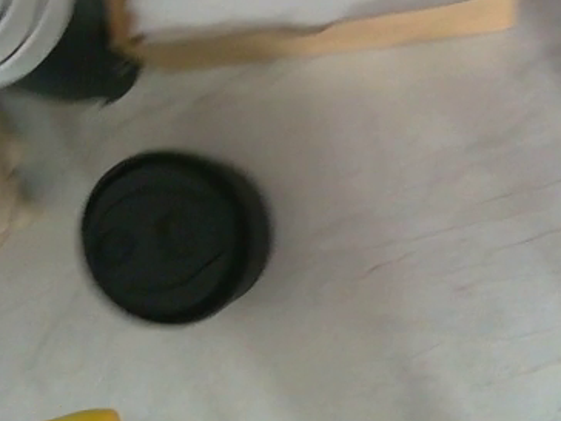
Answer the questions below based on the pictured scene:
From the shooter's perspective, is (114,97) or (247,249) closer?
(247,249)

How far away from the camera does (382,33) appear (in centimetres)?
31.6

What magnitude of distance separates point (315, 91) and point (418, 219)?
0.316 feet

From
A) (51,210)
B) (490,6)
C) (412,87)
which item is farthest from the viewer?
(51,210)

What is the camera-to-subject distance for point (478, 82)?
1.066 ft

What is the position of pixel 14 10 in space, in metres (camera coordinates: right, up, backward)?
(-0.113, 0.086, -0.272)

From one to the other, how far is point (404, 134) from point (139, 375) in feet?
0.703

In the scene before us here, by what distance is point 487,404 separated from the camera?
1.023 ft

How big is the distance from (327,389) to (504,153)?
16.4 centimetres

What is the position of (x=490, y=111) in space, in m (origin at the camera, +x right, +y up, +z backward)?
(0.115, 0.054, -0.322)

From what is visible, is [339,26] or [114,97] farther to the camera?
[114,97]

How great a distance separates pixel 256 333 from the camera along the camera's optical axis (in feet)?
1.168

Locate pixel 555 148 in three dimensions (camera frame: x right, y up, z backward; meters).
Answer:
(0.147, 0.033, -0.310)

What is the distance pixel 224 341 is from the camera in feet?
1.188

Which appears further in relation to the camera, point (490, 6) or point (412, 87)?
point (412, 87)

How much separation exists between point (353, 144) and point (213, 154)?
0.086m

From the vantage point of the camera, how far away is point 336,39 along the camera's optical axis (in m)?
0.326

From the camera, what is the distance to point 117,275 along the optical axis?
0.990 ft

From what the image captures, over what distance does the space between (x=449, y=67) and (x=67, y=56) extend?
0.657ft

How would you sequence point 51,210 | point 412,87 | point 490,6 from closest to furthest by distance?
1. point 490,6
2. point 412,87
3. point 51,210

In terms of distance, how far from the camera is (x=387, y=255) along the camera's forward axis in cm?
33.5

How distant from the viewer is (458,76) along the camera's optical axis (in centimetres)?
32.9
